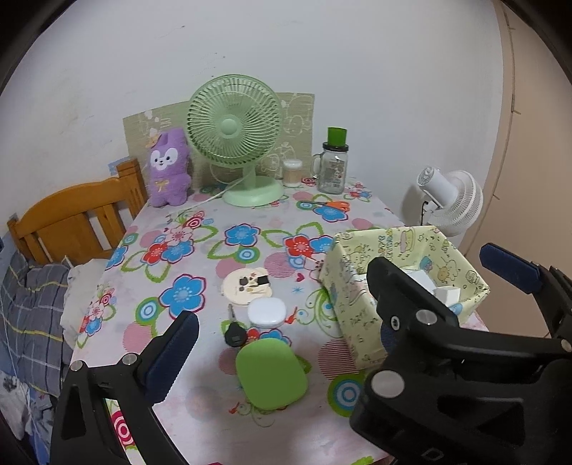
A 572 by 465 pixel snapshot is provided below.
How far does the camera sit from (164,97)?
0.447 meters

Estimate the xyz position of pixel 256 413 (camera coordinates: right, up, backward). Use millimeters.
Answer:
(-35, -182, -194)

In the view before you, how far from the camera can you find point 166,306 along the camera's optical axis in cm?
30.3

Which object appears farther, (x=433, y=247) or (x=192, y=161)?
(x=192, y=161)

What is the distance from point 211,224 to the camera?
0.481 metres

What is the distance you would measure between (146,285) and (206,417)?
25.5 cm

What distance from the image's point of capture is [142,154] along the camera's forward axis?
53.3cm

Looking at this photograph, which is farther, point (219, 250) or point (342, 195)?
point (342, 195)

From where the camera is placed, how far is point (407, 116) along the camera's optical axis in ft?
2.026

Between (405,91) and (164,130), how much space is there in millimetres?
821

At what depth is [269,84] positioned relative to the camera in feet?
1.643

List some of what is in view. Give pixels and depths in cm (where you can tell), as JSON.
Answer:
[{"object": "white rounded case", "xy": [267, 312], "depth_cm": 28.6}, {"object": "green lid", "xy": [337, 137], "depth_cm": 51.0}, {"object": "wooden headboard", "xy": [72, 222]}, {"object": "purple plush", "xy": [168, 172], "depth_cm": 50.6}, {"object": "small swab jar", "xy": [292, 174], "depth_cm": 61.6}, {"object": "black key", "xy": [235, 334], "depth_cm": 27.1}]

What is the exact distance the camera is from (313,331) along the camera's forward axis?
28.2 cm

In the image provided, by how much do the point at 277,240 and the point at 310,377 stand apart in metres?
0.273

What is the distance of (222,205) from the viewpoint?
1.818ft

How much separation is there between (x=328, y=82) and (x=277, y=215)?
0.452 m

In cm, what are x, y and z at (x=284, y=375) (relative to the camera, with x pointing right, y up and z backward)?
(-0.5, -14.6, -22.7)

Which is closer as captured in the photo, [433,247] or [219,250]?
[433,247]
